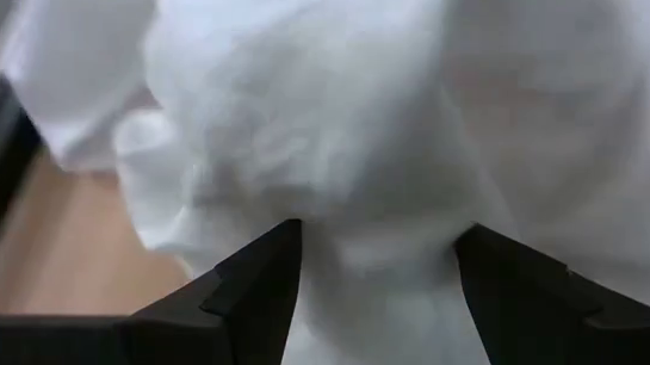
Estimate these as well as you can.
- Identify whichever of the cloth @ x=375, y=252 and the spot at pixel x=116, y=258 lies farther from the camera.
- The spot at pixel x=116, y=258.
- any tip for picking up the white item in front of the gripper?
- pinch a raised fold and lift gently
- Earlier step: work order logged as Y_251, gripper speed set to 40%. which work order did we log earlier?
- work order Y_251
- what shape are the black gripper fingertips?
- angular, tapering wedges
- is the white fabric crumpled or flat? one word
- crumpled
